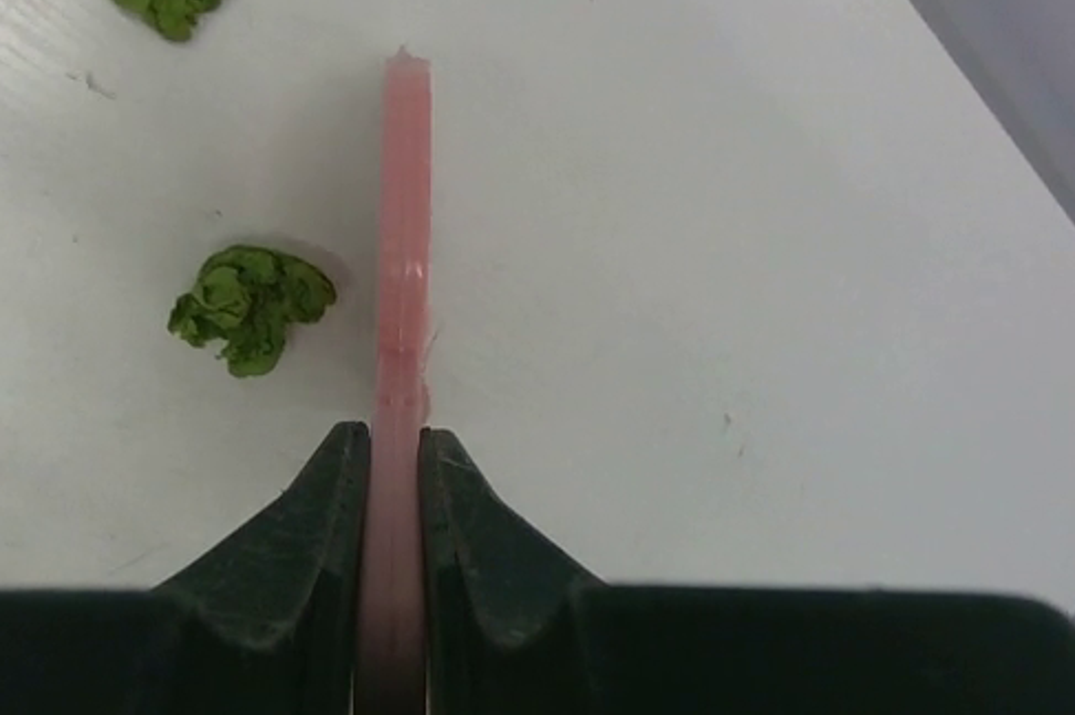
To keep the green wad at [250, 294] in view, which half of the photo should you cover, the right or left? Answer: right
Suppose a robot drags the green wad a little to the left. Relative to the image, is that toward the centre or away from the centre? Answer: away from the centre
